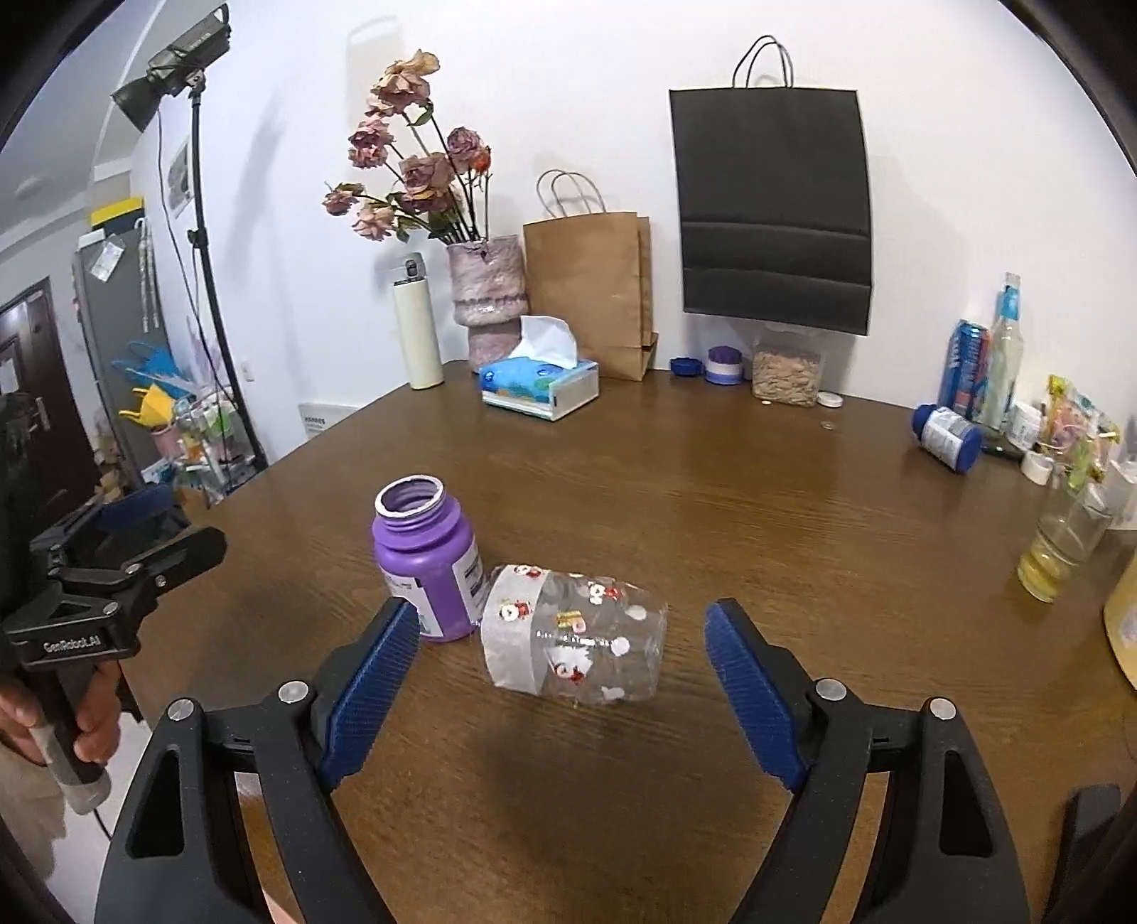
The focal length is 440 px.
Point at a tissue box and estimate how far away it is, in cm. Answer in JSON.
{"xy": [542, 389], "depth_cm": 53.5}
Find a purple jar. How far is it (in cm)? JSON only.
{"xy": [428, 556], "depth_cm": 23.6}
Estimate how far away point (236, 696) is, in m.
0.22
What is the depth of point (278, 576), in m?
0.33
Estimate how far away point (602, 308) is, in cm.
64.1
